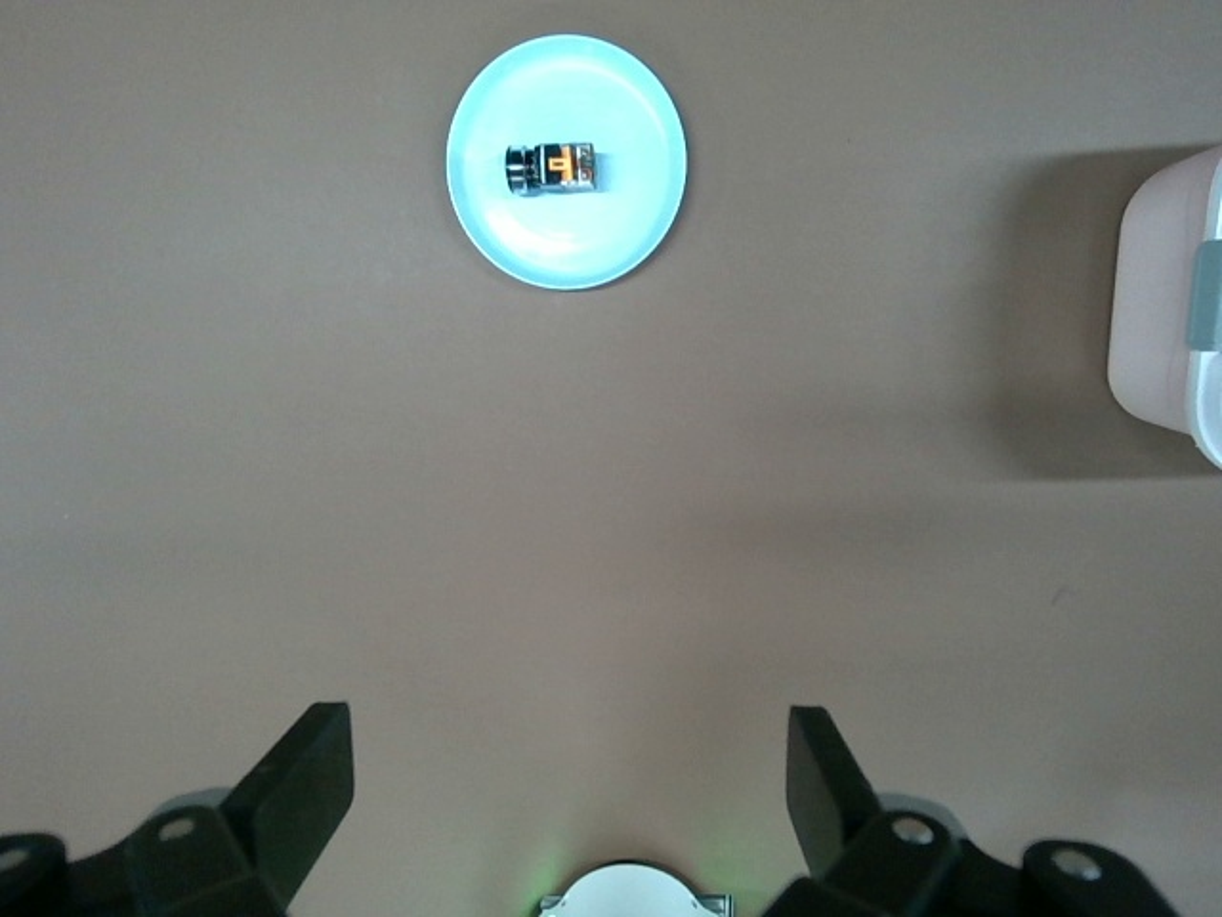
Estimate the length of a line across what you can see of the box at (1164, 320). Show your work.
Physical size: about 18.5 cm
Edges: (1164, 169), (1164, 428)
Apparent size = 428 - 169 = 259 px
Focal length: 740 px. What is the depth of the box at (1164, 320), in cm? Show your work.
Distance from the camera = focal length * physical size / apparent size = 740 * 18.5 / 259 = 52.9 cm
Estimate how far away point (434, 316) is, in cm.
61.4
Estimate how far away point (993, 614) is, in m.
0.643
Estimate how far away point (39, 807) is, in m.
0.731
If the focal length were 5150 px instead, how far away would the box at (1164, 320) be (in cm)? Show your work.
Distance from the camera = focal length * physical size / apparent size = 5150 * 18.5 / 259 = 367.9 cm
